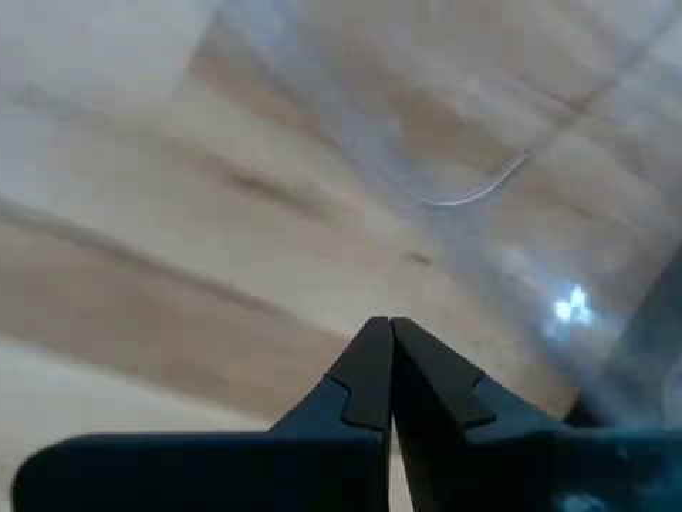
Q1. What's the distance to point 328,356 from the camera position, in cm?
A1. 17.5 cm

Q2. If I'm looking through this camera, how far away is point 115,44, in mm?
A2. 128 mm

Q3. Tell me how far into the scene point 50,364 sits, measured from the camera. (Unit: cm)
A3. 15.2 cm

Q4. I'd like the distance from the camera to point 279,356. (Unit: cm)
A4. 17.0 cm

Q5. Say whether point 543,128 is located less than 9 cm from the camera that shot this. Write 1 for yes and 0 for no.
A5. 0

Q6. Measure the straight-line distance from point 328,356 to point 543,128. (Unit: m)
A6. 0.115 m

